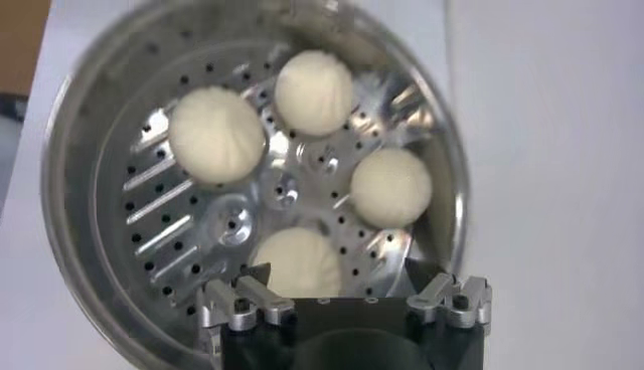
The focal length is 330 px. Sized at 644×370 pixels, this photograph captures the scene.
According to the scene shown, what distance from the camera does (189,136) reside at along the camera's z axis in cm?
24.5

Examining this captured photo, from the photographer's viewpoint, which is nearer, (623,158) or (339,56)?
(339,56)

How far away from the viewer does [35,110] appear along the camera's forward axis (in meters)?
0.372

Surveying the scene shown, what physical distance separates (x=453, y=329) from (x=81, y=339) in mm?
376

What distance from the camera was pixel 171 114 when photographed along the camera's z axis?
0.276 metres

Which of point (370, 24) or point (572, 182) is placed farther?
point (572, 182)

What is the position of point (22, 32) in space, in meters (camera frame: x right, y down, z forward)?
(-0.924, -0.485, 1.008)

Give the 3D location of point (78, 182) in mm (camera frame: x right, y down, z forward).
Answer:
(-157, -5, 209)

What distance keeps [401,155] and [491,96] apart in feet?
0.974

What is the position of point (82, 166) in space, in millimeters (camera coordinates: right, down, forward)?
(-158, -16, 213)

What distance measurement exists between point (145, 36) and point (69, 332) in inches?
12.12

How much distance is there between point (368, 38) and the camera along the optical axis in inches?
11.34

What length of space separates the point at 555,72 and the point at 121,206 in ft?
1.716

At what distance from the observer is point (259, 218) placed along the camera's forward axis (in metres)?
0.284

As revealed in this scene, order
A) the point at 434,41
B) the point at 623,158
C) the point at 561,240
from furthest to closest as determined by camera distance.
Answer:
the point at 434,41
the point at 561,240
the point at 623,158

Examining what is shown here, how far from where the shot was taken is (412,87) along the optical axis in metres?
0.301

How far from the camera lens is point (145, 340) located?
0.206 m

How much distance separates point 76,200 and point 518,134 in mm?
516

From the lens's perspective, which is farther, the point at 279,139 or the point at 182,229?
the point at 279,139

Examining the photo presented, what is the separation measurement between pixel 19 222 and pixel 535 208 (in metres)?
0.604

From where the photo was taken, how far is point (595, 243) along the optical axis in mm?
369

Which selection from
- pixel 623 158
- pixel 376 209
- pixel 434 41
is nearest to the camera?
pixel 376 209

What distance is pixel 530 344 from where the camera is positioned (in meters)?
0.405
